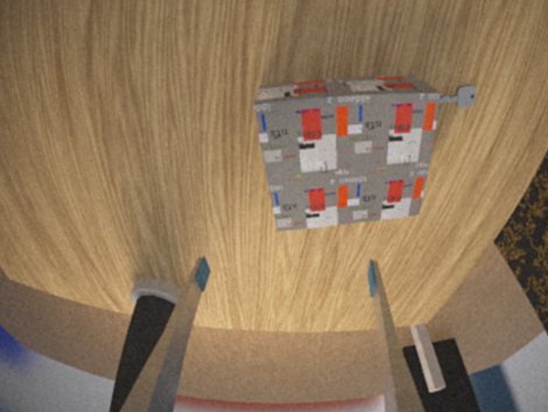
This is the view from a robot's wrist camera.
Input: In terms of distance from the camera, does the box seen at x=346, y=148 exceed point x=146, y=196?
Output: no
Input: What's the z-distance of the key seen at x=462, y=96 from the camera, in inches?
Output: roughly 7.3 inches
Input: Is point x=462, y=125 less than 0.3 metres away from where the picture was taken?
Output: yes
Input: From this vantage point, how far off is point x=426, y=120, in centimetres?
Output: roughly 16.4 centimetres
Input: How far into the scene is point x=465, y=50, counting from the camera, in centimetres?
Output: roughly 16.3 centimetres
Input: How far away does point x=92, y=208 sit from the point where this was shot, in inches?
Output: roughly 11.0 inches
